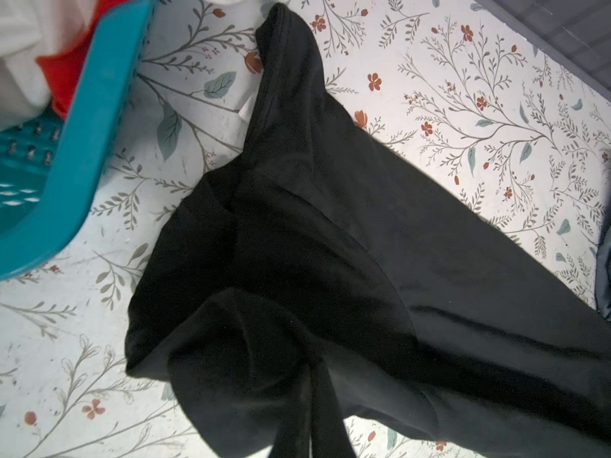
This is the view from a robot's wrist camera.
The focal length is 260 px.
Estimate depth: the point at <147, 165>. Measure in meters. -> 0.190
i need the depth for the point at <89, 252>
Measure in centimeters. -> 17.8
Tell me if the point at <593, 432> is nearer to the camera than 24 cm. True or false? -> False.
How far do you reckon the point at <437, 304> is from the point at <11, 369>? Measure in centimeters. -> 33.2
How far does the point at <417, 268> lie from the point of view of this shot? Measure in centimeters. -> 25.0
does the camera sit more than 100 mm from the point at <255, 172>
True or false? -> True.
